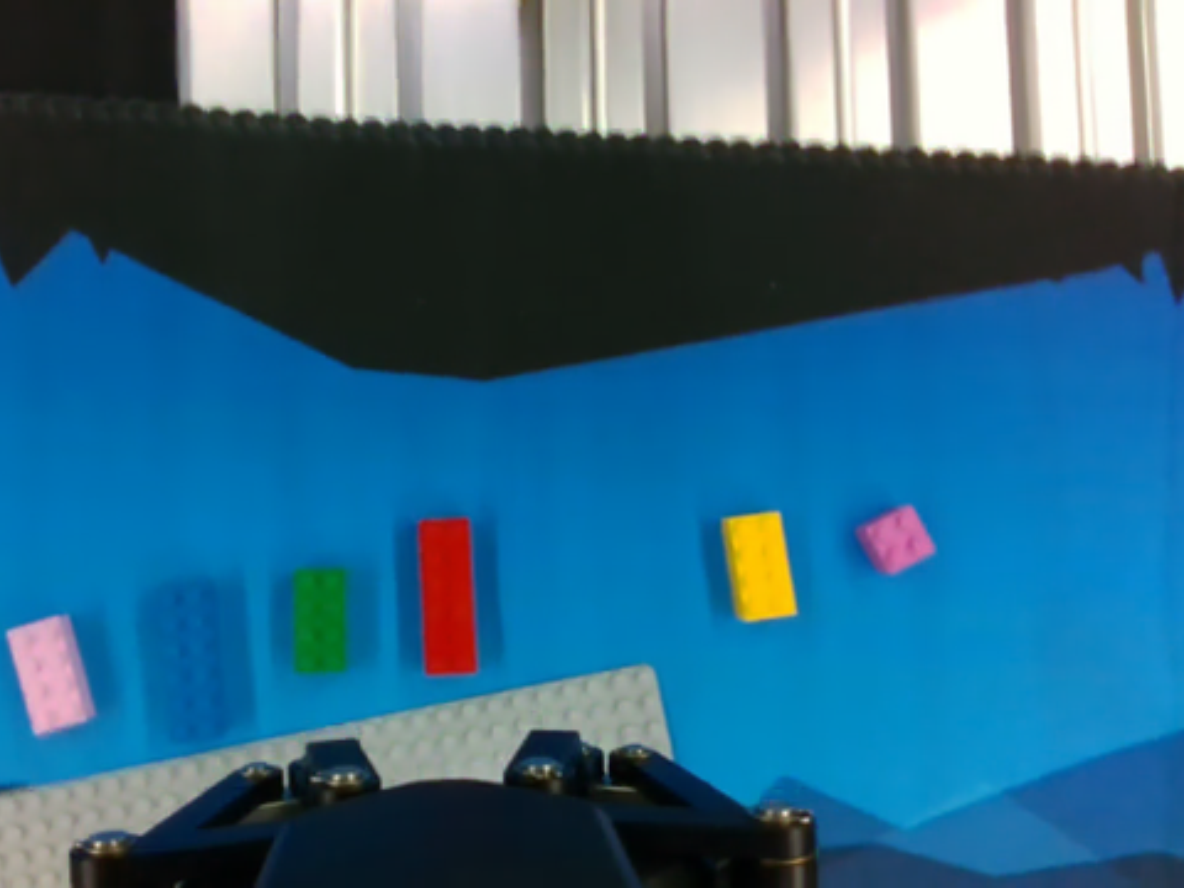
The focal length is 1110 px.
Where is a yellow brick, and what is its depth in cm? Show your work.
Pixel: (753, 531)
Edges: (750, 517), (767, 617)
Apparent size = √((767 − 750)² + (617 − 517)²) = 101 px
Real size ≈ 3.1 cm
Depth = focal length × real size ÷ apparent size = 1110 × 3.1 ÷ 101 = 34.1 cm
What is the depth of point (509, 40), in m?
0.364
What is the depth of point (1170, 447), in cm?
35.8
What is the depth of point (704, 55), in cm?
36.5
